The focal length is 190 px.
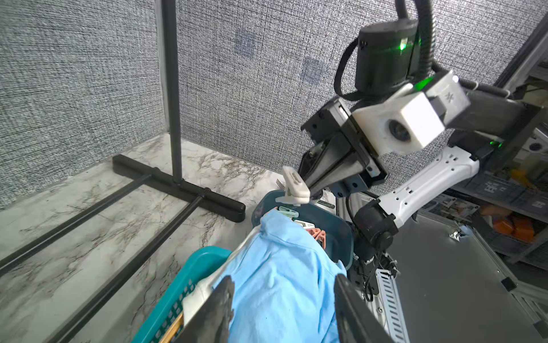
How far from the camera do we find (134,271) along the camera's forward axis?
338 mm

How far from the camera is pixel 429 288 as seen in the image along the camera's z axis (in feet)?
1.587

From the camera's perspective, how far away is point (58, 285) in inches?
11.91

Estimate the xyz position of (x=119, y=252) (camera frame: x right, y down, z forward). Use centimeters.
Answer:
(-30.6, 13.7, 36.3)

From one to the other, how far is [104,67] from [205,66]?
278 mm

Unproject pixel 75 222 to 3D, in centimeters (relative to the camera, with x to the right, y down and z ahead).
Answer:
(-39.5, 8.6, 36.8)

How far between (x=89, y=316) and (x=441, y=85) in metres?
0.474

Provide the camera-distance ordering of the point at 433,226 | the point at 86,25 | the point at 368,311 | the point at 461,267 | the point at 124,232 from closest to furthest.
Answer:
the point at 368,311
the point at 124,232
the point at 86,25
the point at 461,267
the point at 433,226

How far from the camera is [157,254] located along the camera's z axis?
378mm

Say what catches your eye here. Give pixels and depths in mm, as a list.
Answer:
- beige clothespin (293, 185): 147 mm

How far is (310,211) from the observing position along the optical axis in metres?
0.529

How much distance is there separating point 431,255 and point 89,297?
0.811 metres

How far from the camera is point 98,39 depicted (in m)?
0.479

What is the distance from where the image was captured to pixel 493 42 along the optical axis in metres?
0.499

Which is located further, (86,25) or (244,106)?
(244,106)

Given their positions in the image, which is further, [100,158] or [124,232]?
[100,158]

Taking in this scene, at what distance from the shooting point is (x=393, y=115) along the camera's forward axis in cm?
13.0

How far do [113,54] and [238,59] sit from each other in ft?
1.126
